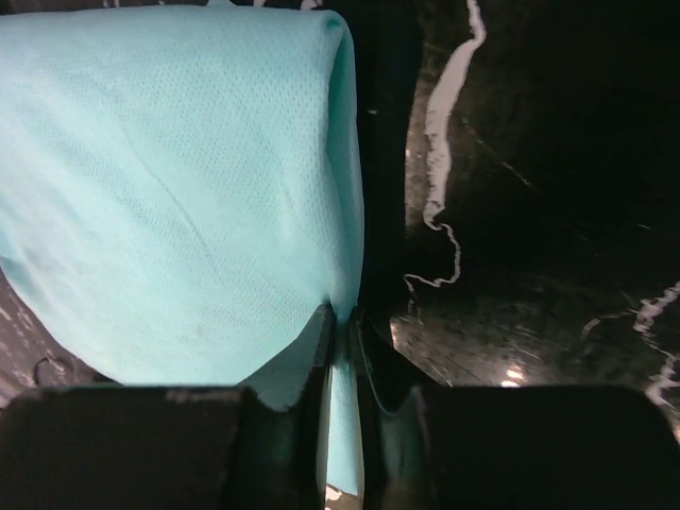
(1) How much distance lies between the surface at (175, 86) and the teal t-shirt at (171, 191), point to point (centimeters)? Answer in a sentence.
Solution: From the surface at (175, 86) to the teal t-shirt at (171, 191) it is 4.0 cm.
(2) What's the camera depth reading for the teal t-shirt at (171, 191) (centimeters)? Answer in a sentence.
Solution: From where the picture was taken, the teal t-shirt at (171, 191) is about 14.6 cm away.
(3) What's the distance to the surface at (289, 109) from the camera position (centimeters)? Answer in a sentence.
Solution: The surface at (289, 109) sits 10.7 cm from the camera.
